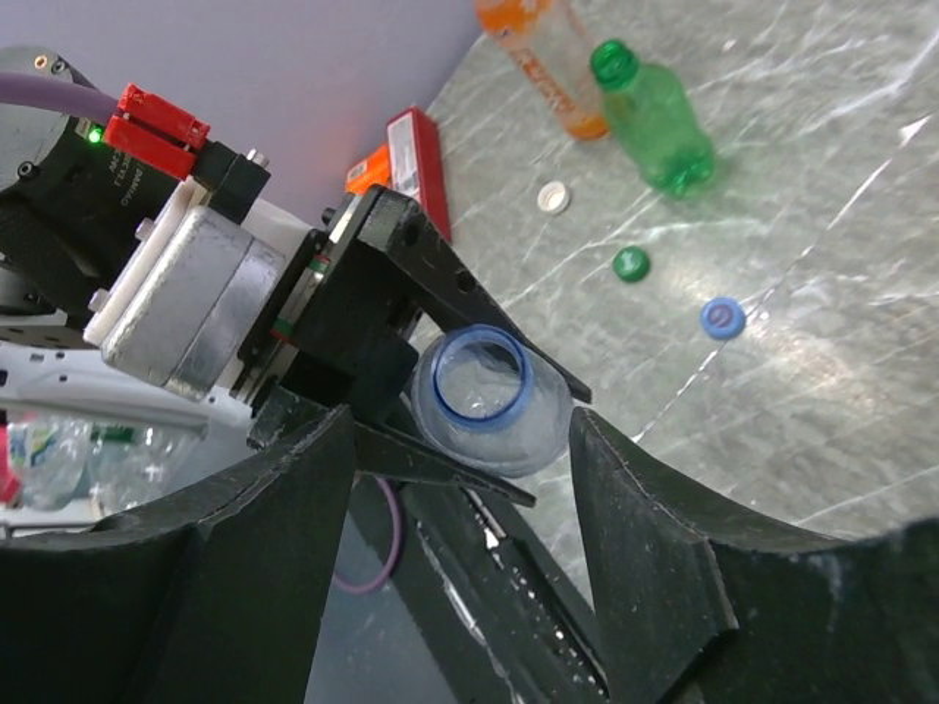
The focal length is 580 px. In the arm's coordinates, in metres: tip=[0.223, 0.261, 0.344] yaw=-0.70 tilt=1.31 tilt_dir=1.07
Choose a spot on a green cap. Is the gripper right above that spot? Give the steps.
Green cap: at (614, 65)
Where the gripper would land: (764, 515)
Gap right in the picture ~ -0.014 m
Gap up in the picture ~ 0.279 m
Picture right, in the arm's axes = (cos(yaw), sin(yaw)) = (cos(-0.70), sin(-0.70)) = (0.765, -0.644)
Picture up, in the arm's axes = (-sin(yaw), cos(yaw)) = (0.644, 0.765)
Move = gap right * picture right + gap up * picture up = -0.014 * (0.765, -0.644) + 0.279 * (0.644, 0.765) = (0.169, 0.222) m
New position = tip + move = (0.223, 0.261) + (0.169, 0.222) = (0.392, 0.483) m
Length of the move = sqrt(0.169**2 + 0.222**2) = 0.279 m
Lined up (within 0.02 m)? 0.279 >= 0.02, so no
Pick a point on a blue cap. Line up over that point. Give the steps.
Blue cap: at (722, 314)
Where the gripper would land: (764, 515)
Gap right in the picture ~ -0.005 m
Gap up in the picture ~ 0.149 m
Picture right, in the arm's axes = (cos(yaw), sin(yaw)) = (cos(-0.70), sin(-0.70)) = (0.765, -0.644)
Picture up, in the arm's axes = (-sin(yaw), cos(yaw)) = (0.644, 0.765)
Move = gap right * picture right + gap up * picture up = -0.005 * (0.765, -0.644) + 0.149 * (0.644, 0.765) = (0.092, 0.117) m
New position = tip + move = (0.223, 0.261) + (0.092, 0.117) = (0.315, 0.378) m
Length of the move = sqrt(0.092**2 + 0.117**2) = 0.149 m
Lined up to begin with (within 0.02 m)? 0.149 >= 0.02, so no
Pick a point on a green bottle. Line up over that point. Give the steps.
Green bottle: at (647, 109)
Where the gripper would land: (764, 515)
Gap right in the picture ~ -0.007 m
Gap up in the picture ~ 0.266 m
Picture right, in the arm's axes = (cos(yaw), sin(yaw)) = (cos(-0.70), sin(-0.70)) = (0.765, -0.644)
Picture up, in the arm's axes = (-sin(yaw), cos(yaw)) = (0.644, 0.765)
Move = gap right * picture right + gap up * picture up = -0.007 * (0.765, -0.644) + 0.266 * (0.644, 0.765) = (0.166, 0.208) m
New position = tip + move = (0.223, 0.261) + (0.166, 0.208) = (0.389, 0.469) m
Length of the move = sqrt(0.166**2 + 0.208**2) = 0.266 m
Lined up to begin with (within 0.02 m)? 0.266 >= 0.02, so no
